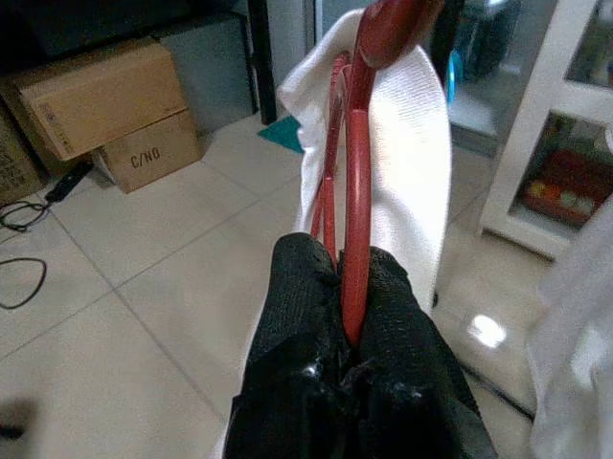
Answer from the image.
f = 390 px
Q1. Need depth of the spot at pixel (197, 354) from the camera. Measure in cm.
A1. about 92.5 centimeters

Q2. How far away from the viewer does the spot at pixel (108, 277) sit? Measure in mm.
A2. about 1120 millimeters

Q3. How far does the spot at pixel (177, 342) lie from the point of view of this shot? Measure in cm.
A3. about 94.8 centimeters

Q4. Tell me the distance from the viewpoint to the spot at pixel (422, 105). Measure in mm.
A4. about 134 millimeters

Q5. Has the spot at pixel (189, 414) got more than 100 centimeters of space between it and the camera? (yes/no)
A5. no

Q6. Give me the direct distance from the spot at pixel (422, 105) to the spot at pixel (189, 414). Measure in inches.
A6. about 34.5 inches

